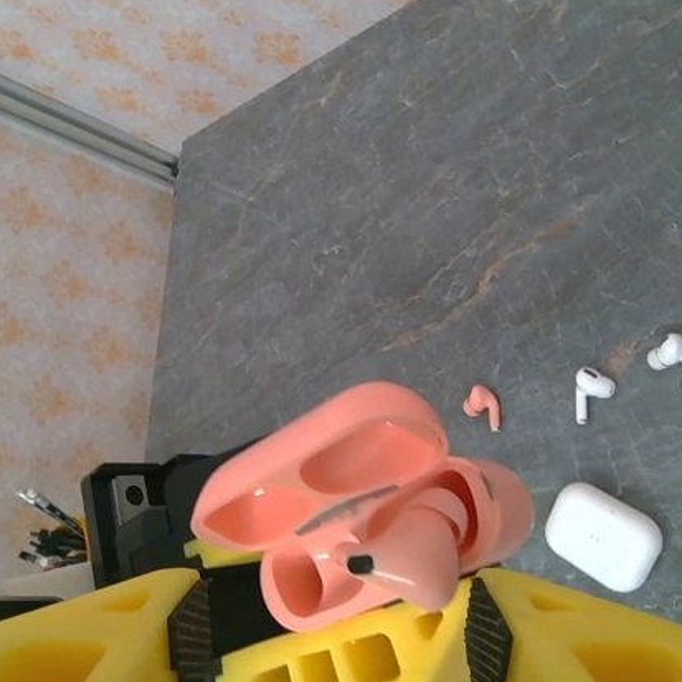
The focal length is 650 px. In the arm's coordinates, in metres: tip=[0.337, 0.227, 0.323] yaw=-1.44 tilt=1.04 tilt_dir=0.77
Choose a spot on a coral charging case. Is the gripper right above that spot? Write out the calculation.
Coral charging case: at (319, 484)
Spot straight below the gripper: (439, 591)
Offset right in the picture ≈ -0.023 m
Offset up in the picture ≈ 0.020 m
Picture right, in the arm's axes = (cos(yaw), sin(yaw)) = (cos(-1.44), sin(-1.44)) = (0.130, -0.991)
Picture up, in the arm's axes = (-sin(yaw), cos(yaw)) = (0.991, 0.130)
Move = offset right × picture right + offset up × picture up = -0.023 × (0.130, -0.991) + 0.020 × (0.991, 0.130) = (0.017, 0.025) m
Target = tip + move = (0.337, 0.227) + (0.017, 0.025) = (0.354, 0.252) m
Distance to move = √(0.017² + 0.025²) = 0.030 m
Lined up (within 0.02 m)? 0.030 ≥ 0.02, so no
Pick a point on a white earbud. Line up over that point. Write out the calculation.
White earbud: at (676, 350)
Spot straight below the gripper: (439, 591)
Offset right in the picture ≈ -0.037 m, ignoring height (the point only appears right of the landing spot because of the viewpoint)
Offset up in the picture ≈ 0.113 m
Picture right, in the arm's axes = (cos(yaw), sin(yaw)) = (cos(-1.44), sin(-1.44)) = (0.130, -0.991)
Picture up, in the arm's axes = (-sin(yaw), cos(yaw)) = (0.991, 0.130)
Move = offset right × picture right + offset up × picture up = -0.037 × (0.130, -0.991) + 0.113 × (0.991, 0.130) = (0.107, 0.051) m
Target = tip + move = (0.337, 0.227) + (0.107, 0.051) = (0.444, 0.278) m
Distance to move = √(0.107² + 0.051²) = 0.119 m
Lined up before moving (within 0.02 m)? 0.119 ≥ 0.02, so no
